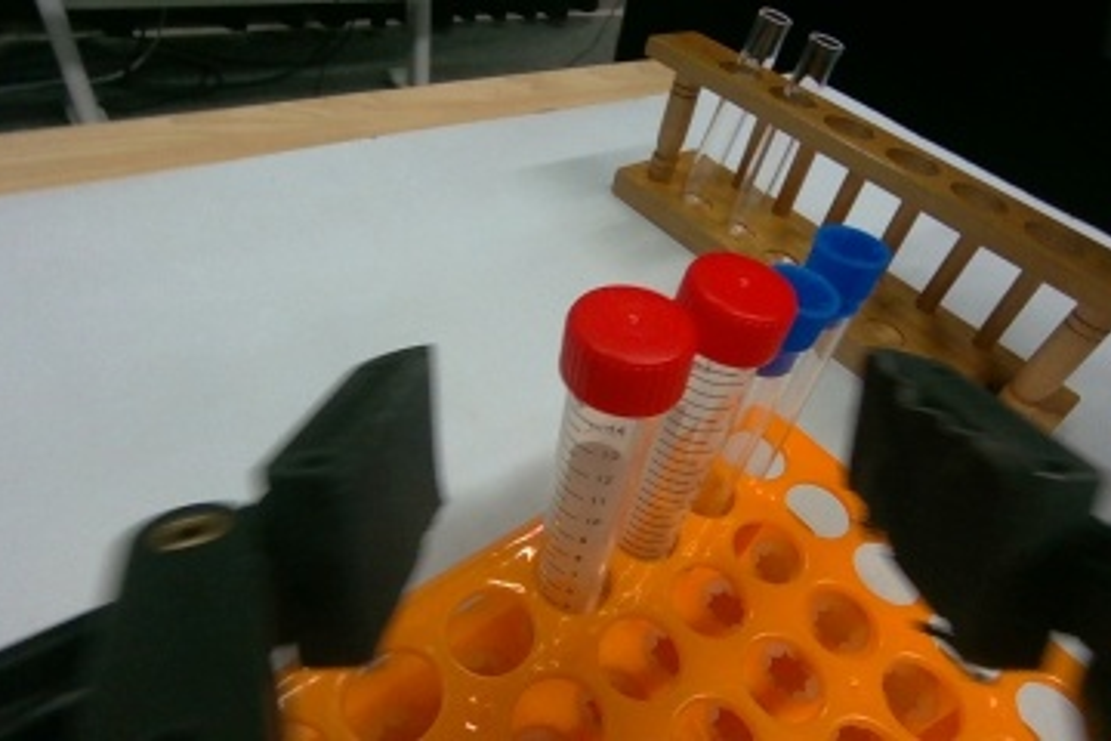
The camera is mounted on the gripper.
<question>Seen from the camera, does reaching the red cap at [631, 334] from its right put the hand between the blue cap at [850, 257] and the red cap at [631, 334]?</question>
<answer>yes</answer>
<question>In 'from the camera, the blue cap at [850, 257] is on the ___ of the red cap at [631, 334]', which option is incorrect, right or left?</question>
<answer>left</answer>
